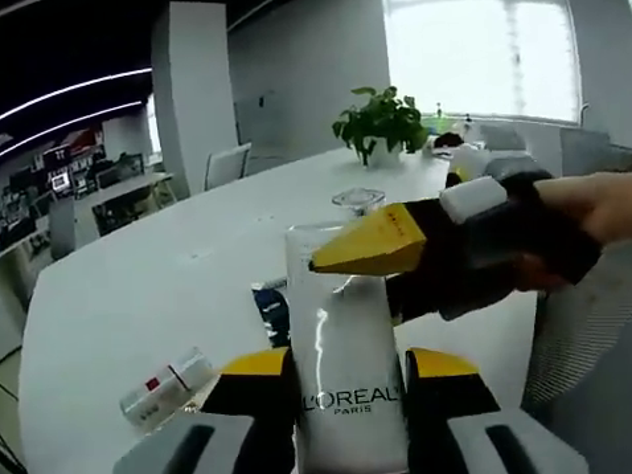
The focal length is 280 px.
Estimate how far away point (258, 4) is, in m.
2.635
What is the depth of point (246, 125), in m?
3.471
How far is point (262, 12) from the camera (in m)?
2.749
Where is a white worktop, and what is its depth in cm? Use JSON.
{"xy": [146, 303], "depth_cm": 36.6}
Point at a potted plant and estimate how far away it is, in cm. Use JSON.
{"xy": [381, 125], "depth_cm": 98.0}
